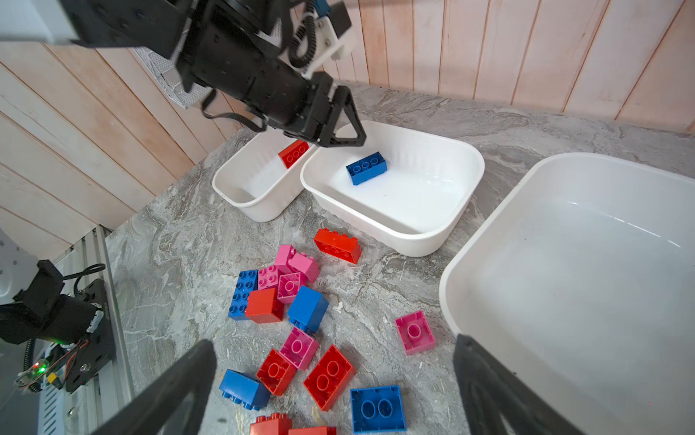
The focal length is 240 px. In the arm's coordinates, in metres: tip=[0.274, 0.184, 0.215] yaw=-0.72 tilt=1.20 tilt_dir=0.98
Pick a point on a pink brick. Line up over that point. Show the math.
Pink brick: pixel (293, 281)
Where the gripper would land: (387, 402)
Gap right in the picture ≈ -0.110 m
Gap up in the picture ≈ 0.132 m
Picture right, in the arm's axes = (cos(yaw), sin(yaw)) = (cos(-0.72), sin(-0.72)) = (0.752, -0.659)
Picture up, in the arm's axes = (-sin(yaw), cos(yaw)) = (0.659, 0.752)
Move = gap right · picture right + gap up · picture up = -0.110 · (0.752, -0.659) + 0.132 · (0.659, 0.752) = (0.004, 0.172) m
Goal = tip + move = (0.274, 0.184) + (0.004, 0.172) = (0.278, 0.356) m
Length of the move = √(0.004² + 0.172²) = 0.172 m
Lined up already (within 0.02 m)? 0.172 ≥ 0.02, so no
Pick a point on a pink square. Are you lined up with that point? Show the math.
Pink square: pixel (418, 340)
Where the gripper would land: (387, 402)
Gap right in the picture ≈ 0.040 m
Gap up in the picture ≈ 0.047 m
Picture right, in the arm's axes = (cos(yaw), sin(yaw)) = (cos(-0.72), sin(-0.72)) = (0.752, -0.659)
Picture up, in the arm's axes = (-sin(yaw), cos(yaw)) = (0.659, 0.752)
Move = gap right · picture right + gap up · picture up = 0.040 · (0.752, -0.659) + 0.047 · (0.659, 0.752) = (0.061, 0.009) m
Goal = tip + move = (0.274, 0.184) + (0.061, 0.009) = (0.335, 0.193) m
Length of the move = √(0.061² + 0.009²) = 0.062 m
Lined up (within 0.02 m)? 0.062 ≥ 0.02, so no
